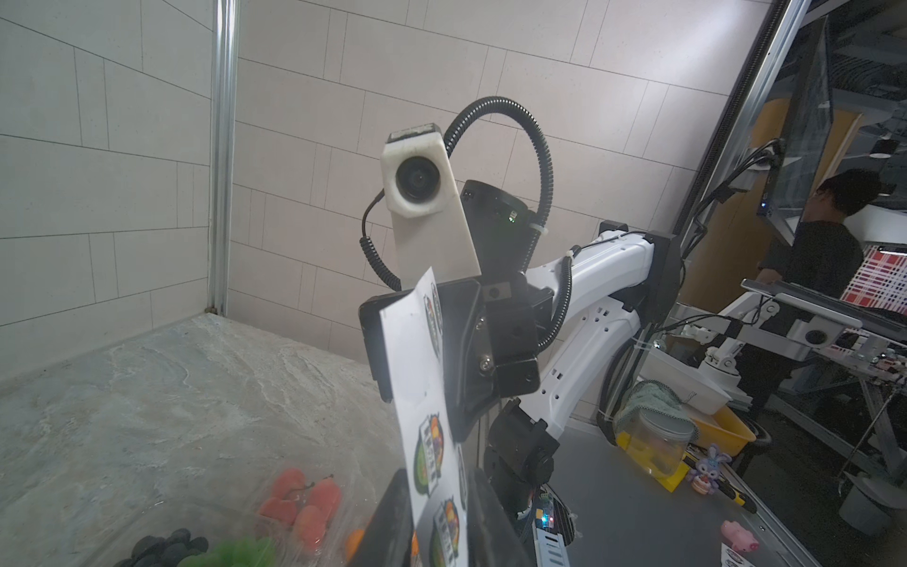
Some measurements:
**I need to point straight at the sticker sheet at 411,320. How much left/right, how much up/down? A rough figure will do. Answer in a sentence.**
The offset is 0.01 metres left and 0.05 metres up.

